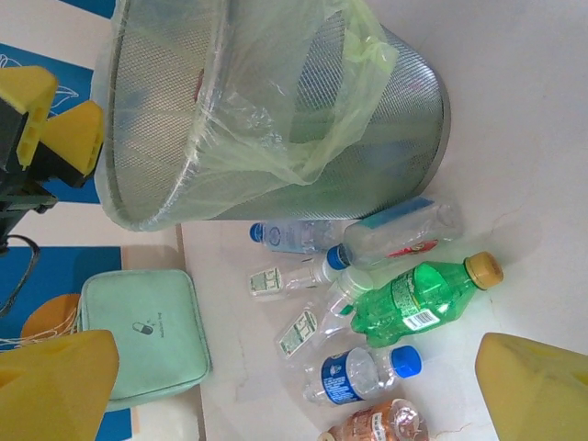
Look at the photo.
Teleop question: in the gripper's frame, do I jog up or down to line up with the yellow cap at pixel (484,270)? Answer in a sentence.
Shift down.
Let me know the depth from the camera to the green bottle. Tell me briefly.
Around 32.5 centimeters.
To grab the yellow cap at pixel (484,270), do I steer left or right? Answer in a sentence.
It's right for the yellow cap at pixel (484,270).
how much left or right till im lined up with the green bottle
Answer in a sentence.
It comes to 12.1 centimeters right.
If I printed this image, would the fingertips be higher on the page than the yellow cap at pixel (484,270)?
No.
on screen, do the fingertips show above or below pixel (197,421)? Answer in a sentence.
In the image, the fingertips are above pixel (197,421).
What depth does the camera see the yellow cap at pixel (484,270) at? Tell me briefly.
Close to 30.4 centimeters.
